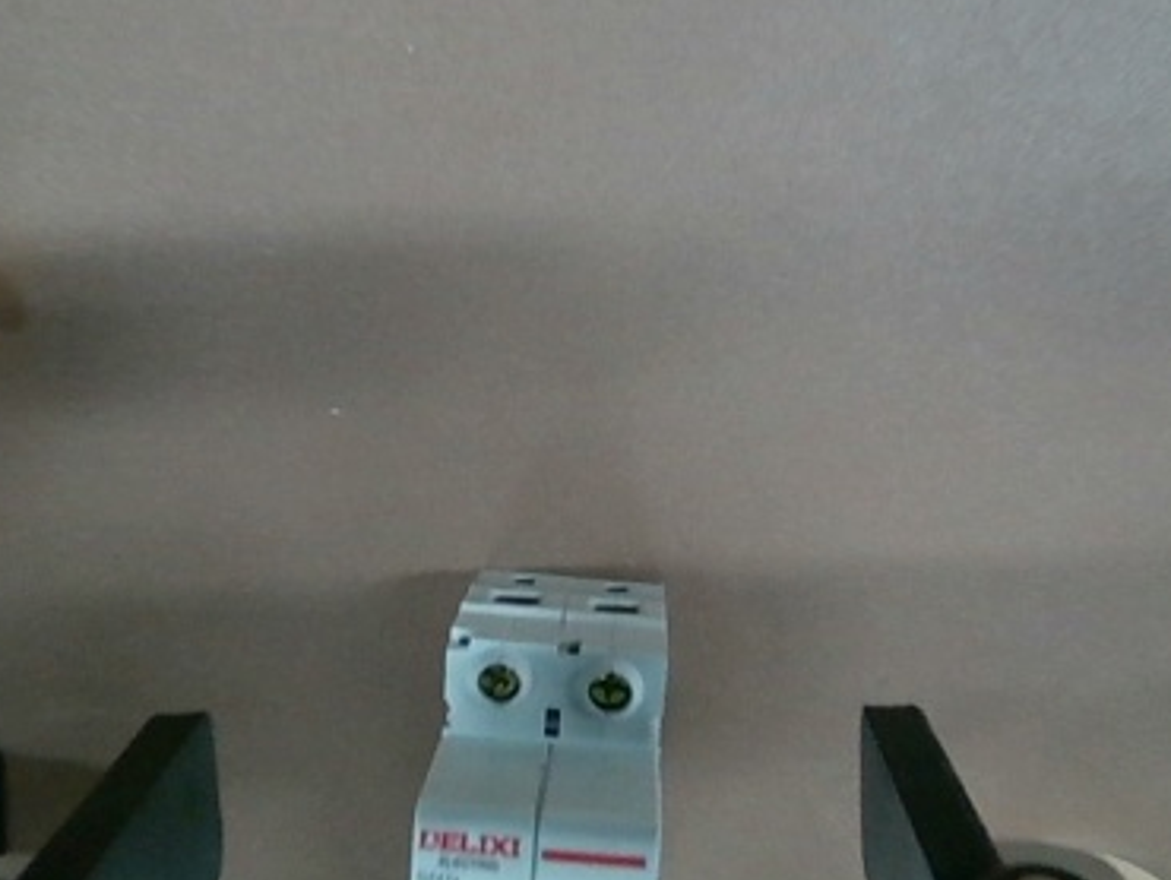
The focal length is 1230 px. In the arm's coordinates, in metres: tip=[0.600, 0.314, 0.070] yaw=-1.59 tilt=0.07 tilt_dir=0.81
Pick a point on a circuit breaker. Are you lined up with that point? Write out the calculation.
Circuit breaker: pixel (552, 815)
Spot straight below the gripper: (564, 637)
Offset right in the picture ≈ 0.000 m
Offset up in the picture ≈ -0.020 m
Picture right, in the arm's axes = (cos(yaw), sin(yaw)) = (cos(-1.59), sin(-1.59)) = (-0.019, -1.000)
Picture up, in the arm's axes = (-sin(yaw), cos(yaw)) = (1.000, -0.019)
Move = offset right × picture right + offset up × picture up = 0.000 × (-0.019, -1.000) + (-0.020) × (1.000, -0.019) = (-0.020, 0.000) m
Goal = tip + move = (0.600, 0.314) + (-0.020, 0.000) = (0.580, 0.314) m
Distance to move = √((-0.020)² + 0.000²) = 0.02000 m
Lined up (within 0.02 m)? 0.02000 ≥ 0.02, so no
